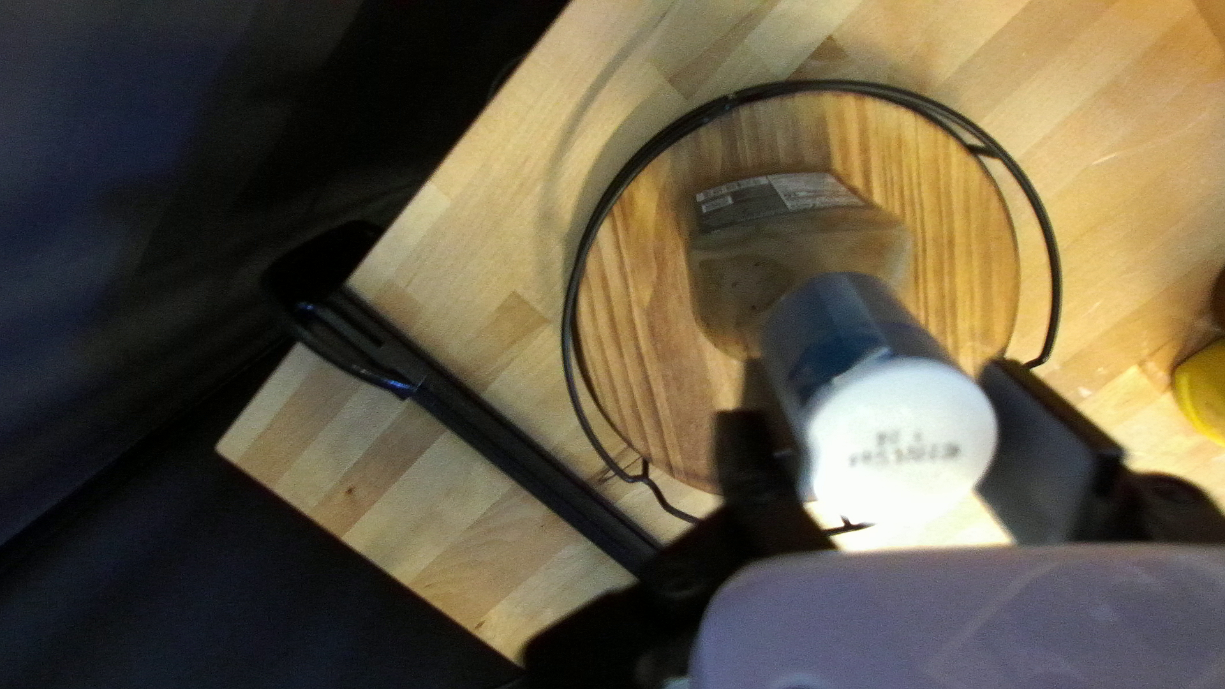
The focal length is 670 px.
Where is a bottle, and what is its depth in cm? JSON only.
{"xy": [900, 435], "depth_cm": 13.7}
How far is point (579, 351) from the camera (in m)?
0.37
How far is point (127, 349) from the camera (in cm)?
55.6
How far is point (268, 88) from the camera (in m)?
0.46
